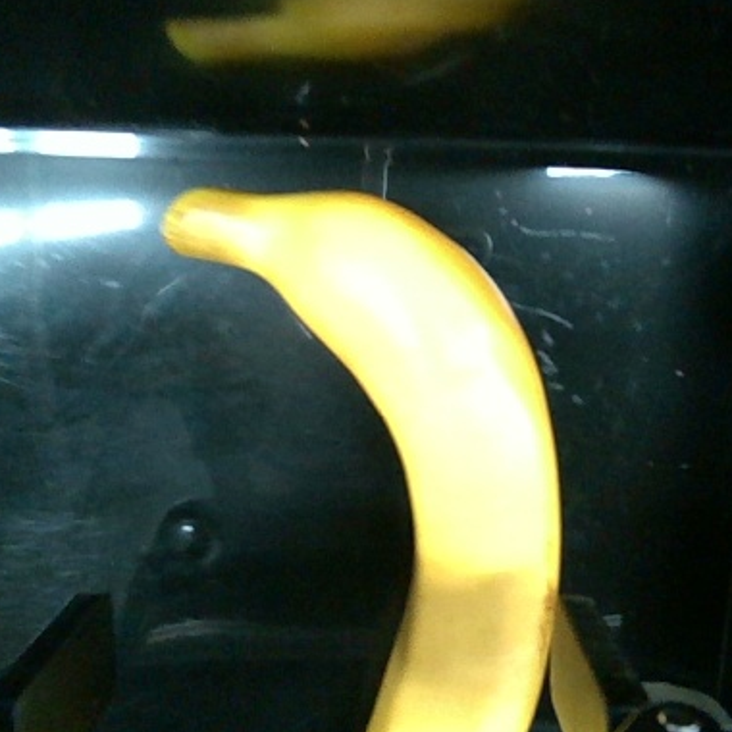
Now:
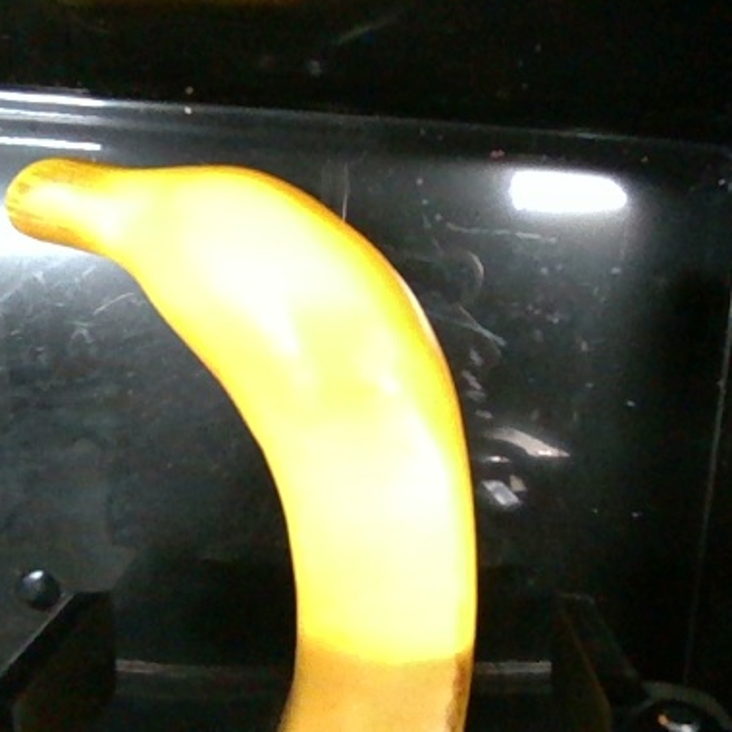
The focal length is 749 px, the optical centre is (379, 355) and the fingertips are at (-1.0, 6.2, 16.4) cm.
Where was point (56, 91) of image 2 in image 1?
[186, 130]
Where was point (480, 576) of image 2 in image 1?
[562, 516]
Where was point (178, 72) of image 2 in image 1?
[290, 114]
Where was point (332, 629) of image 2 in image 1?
[447, 559]
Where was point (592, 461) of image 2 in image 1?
[648, 423]
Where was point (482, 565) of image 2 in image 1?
[563, 508]
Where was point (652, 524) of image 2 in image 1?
[698, 479]
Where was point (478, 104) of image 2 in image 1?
[546, 130]
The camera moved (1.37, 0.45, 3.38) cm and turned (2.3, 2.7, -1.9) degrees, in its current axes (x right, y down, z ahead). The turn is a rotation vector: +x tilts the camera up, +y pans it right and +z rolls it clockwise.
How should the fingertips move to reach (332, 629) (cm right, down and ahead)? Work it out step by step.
Same point in image 1: (447, 559)
Lens distortion: small
Corrected for the turn = (447, 559) rotated by (-2.3, -2.7, 1.9) degrees = (405, 593)
Shift in x = 405 - 332 = 73 px
Pixels from centre = 405 - 379 = 26 px
Depth = (focal length · move right - pixels from centre · move ahead) / shift = (749 · 1.37 - 26 · 3.38) / 73 = (1026.13 - 87.88) / 73 = 938.25 / 73 = 12.9 cm
Right of the camera = (x - centre x) · depth / focal length = (332 - 379) · 12.9 / 749 = -0.8 cm
Down from the camera = (y - centre y) · depth / focal length = (629 - 355) · 12.9 / 749 = 4.7 cm
From the fingertips = (right, down, depth) - fingertips = (-0.8, 4.7, 12.9) - (-1.0, 6.2, 16.4) = (0.2, -1.5, -3.5) cm
Is that point where the fingertips would close? maybe
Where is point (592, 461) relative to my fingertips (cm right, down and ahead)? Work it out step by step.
Same point in image 1: (648, 423)
Lens distortion: small
Corrected for the turn = (648, 423) rotated by (-2.3, -2.7, 1.9) degrees = (607, 460)
Shift in x = 607 - 592 = 15 px
Pixels from centre = 607 - 379 = 228 px
Depth = (focal length · move right - pixels from centre · move ahead) / shift = (749 · 1.37 - 228 · 3.38) / 15 = (1026.13 - 770.64) / 15 = 255.49 / 15 = 17.0 cm
Right of the camera = (x - centre x) · depth / focal length = (592 - 379) · 17.0 / 749 = 4.8 cm
Down from the camera = (y - centre y) · depth / focal length = (461 - 355) · 17.0 / 749 = 2.4 cm
From the fingertips = (right, down, depth) - fingertips = (4.8, 2.4, 17.0) - (-1.0, 6.2, 16.4) = (5.8, -3.8, 0.6) cm
Is that point where the fingertips would close? no
